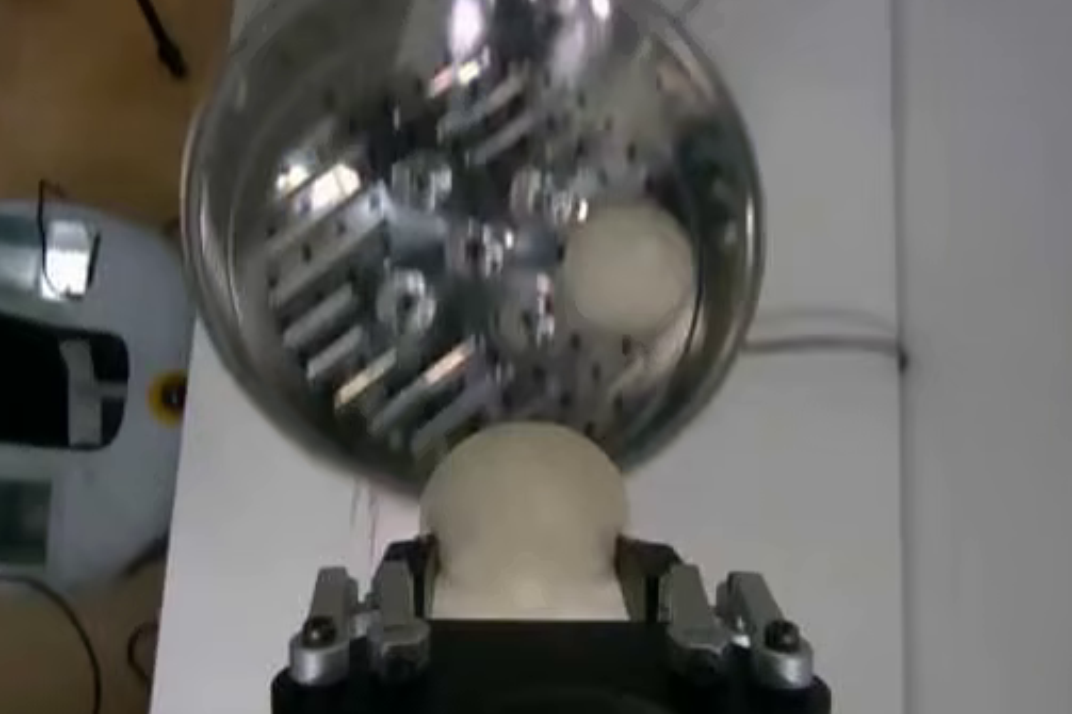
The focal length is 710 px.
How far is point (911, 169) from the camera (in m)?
0.631
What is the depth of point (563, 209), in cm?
43.6
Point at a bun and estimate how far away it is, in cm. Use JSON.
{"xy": [629, 271], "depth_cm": 39.2}
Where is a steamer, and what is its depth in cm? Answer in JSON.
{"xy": [263, 124], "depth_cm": 40.6}
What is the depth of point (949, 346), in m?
0.569
